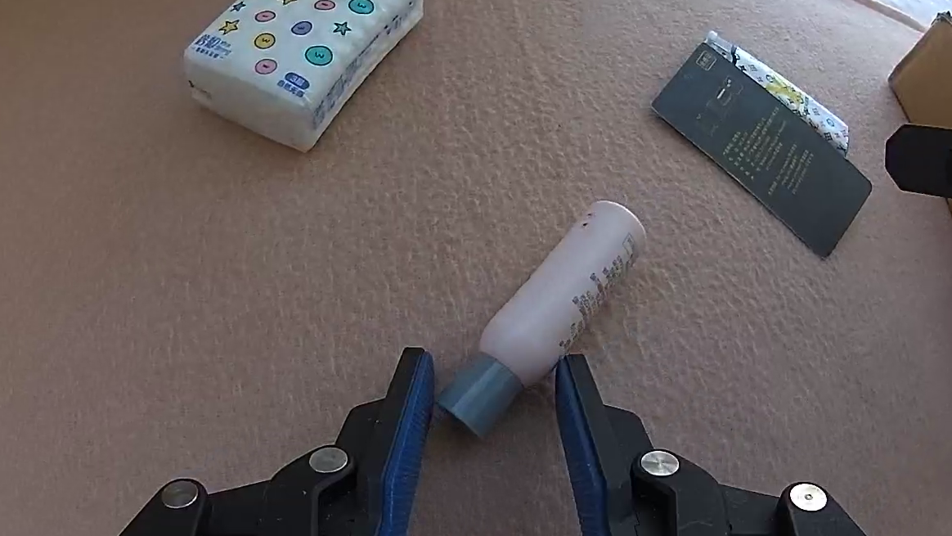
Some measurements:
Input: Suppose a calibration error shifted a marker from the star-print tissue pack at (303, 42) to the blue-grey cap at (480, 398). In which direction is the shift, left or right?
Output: Right
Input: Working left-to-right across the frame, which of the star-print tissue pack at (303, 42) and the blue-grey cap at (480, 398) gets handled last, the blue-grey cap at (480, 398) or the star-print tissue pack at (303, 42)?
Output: The blue-grey cap
